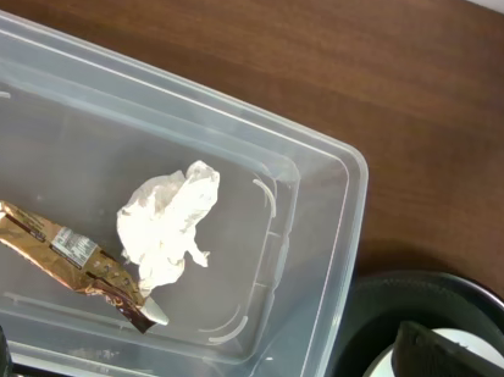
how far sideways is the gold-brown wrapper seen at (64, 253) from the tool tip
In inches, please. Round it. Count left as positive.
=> +4
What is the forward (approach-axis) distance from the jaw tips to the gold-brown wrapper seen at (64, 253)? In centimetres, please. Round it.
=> 18
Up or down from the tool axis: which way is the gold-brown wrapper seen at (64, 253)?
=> down
